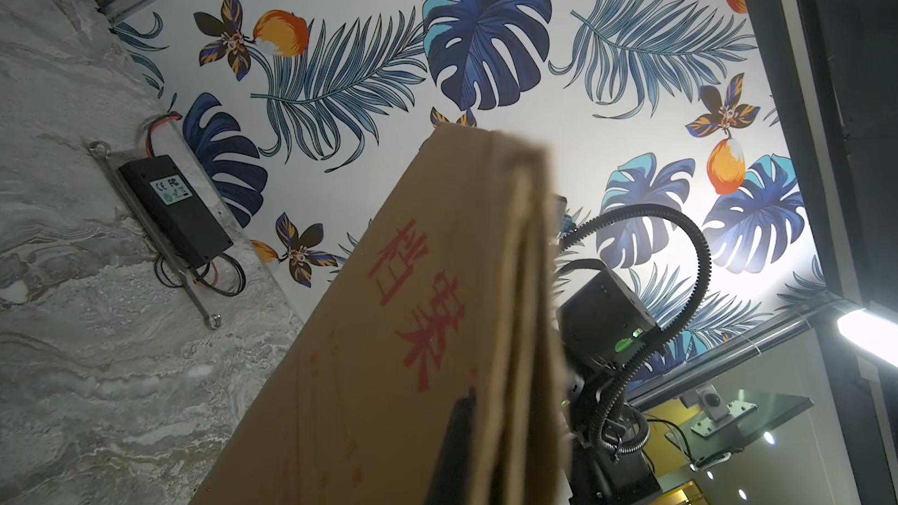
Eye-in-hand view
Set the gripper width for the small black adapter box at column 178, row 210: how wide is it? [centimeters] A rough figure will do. 6 centimeters
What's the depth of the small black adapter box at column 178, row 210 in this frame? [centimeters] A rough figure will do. 47 centimeters
